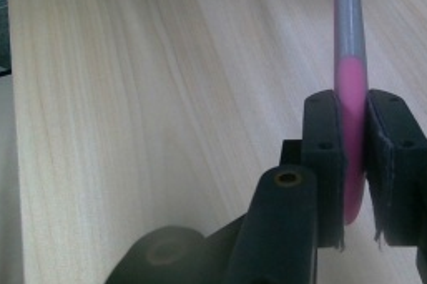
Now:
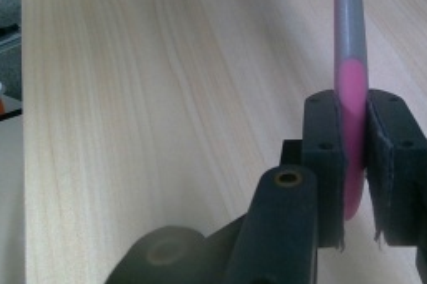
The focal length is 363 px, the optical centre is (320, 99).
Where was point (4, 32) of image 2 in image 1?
out of view
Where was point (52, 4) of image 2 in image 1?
out of view
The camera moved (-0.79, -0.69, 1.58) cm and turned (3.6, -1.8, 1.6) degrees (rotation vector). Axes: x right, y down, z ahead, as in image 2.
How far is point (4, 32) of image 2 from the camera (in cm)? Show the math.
In image 1: out of view, so can't triangulate
Depth ≈ 104.7 cm
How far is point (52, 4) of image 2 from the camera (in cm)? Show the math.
In image 1: out of view, so can't triangulate
Depth ≈ 23.1 cm
